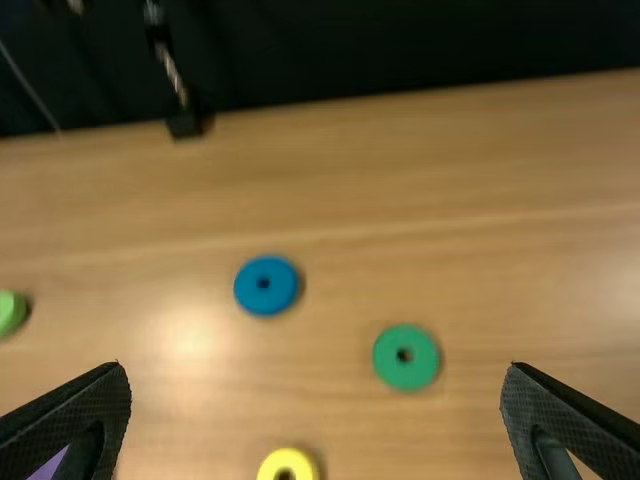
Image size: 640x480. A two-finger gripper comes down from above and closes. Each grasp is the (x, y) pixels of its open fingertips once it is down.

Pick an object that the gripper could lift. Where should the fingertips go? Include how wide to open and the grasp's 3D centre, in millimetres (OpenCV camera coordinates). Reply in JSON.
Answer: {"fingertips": [[362, 349], [448, 373]], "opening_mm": 78, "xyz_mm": [82, 108, 351]}

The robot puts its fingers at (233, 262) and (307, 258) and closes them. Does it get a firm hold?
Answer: No

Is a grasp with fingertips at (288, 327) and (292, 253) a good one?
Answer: No

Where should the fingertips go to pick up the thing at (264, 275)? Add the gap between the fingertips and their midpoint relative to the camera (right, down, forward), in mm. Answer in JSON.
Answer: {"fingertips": [[230, 308], [305, 270]], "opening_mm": 88, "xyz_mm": [-48, 50, 411]}

